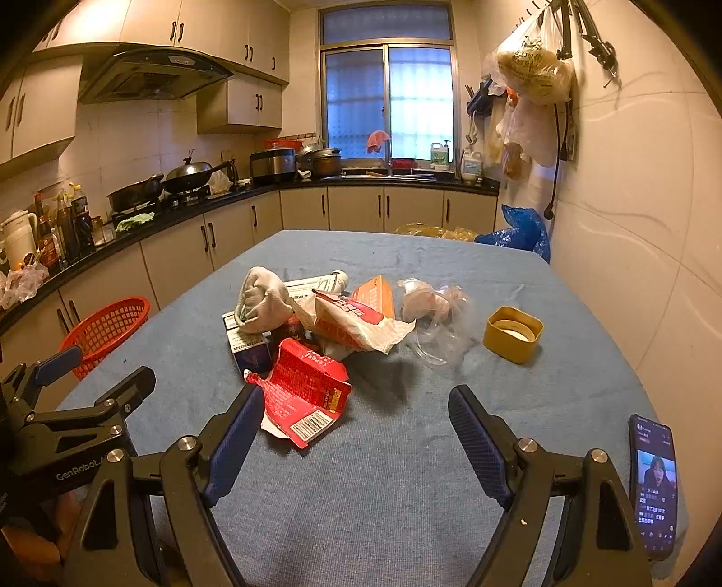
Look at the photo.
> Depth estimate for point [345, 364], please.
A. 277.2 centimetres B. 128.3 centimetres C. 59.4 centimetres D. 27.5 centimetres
D.
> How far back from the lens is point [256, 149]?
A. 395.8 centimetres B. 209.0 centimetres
B.
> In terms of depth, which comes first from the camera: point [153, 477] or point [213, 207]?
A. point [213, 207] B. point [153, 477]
B.
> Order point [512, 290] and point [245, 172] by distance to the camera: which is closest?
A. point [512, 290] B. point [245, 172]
A.
